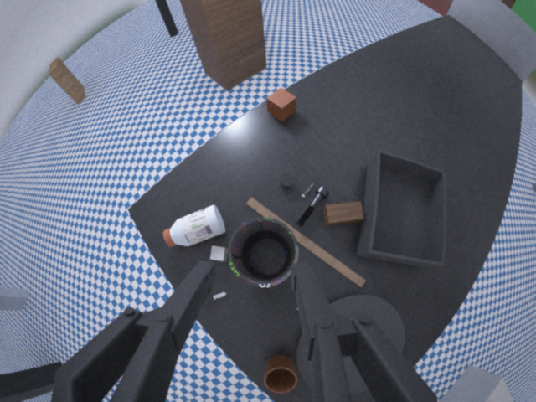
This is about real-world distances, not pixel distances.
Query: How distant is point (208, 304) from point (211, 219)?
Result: 14.3 cm.
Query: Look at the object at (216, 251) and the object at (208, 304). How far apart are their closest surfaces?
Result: 5.2 cm.
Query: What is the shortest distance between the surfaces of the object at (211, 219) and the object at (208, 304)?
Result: 8.3 cm.
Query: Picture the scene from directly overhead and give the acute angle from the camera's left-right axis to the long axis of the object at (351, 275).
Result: 38°.
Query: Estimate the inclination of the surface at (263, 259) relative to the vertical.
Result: 90°.
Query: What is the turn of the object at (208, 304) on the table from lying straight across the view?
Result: 44°.
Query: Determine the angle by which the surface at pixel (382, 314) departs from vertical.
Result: 74°.
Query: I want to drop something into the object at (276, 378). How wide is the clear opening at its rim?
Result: 4.3 cm.
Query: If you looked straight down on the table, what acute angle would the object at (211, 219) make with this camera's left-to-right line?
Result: 21°.
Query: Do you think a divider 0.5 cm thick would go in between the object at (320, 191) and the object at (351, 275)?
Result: Yes.
